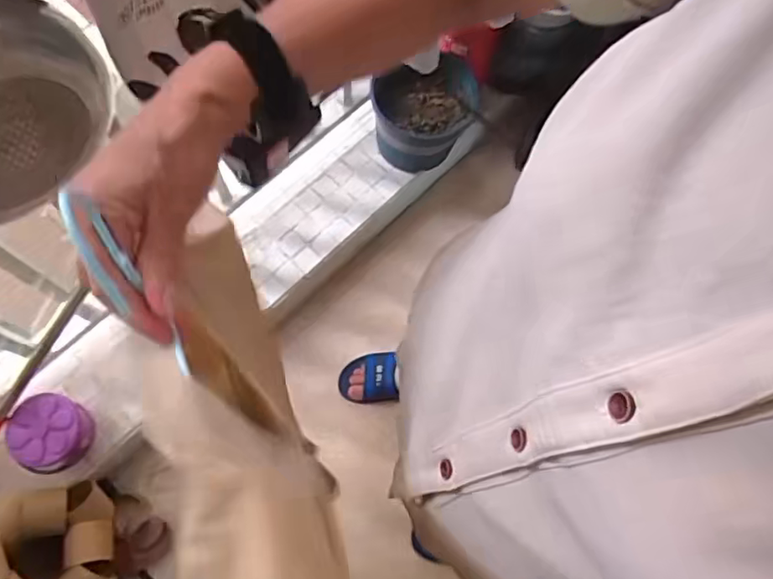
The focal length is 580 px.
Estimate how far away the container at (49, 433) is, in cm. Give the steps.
Endpoints: (3, 433), (96, 433)
Actual span: about 17.7 cm
Apparent span = 96 - 3 = 93 px
Depth = focal length * actual span / apparent span = 580 * 17.7 / 93 = 110.4 cm
